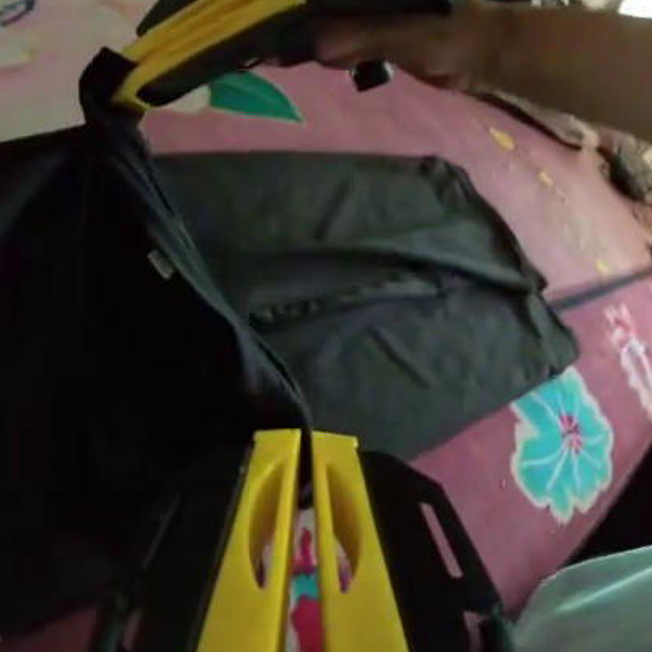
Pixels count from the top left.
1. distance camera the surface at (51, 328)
The range from the camera to the surface at (51, 328) is 21.5 centimeters.
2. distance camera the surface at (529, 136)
The range from the camera to the surface at (529, 136) is 79.4 centimeters.
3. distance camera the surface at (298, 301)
The range from the camera to the surface at (298, 301) is 29.7 centimeters.
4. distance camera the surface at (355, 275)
The range from the camera to the surface at (355, 275) is 33.3 centimeters.
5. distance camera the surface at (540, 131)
The range from the camera to the surface at (540, 131) is 85.6 centimeters.
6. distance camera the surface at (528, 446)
The range from the camera to the surface at (528, 446) is 34.7 centimeters.
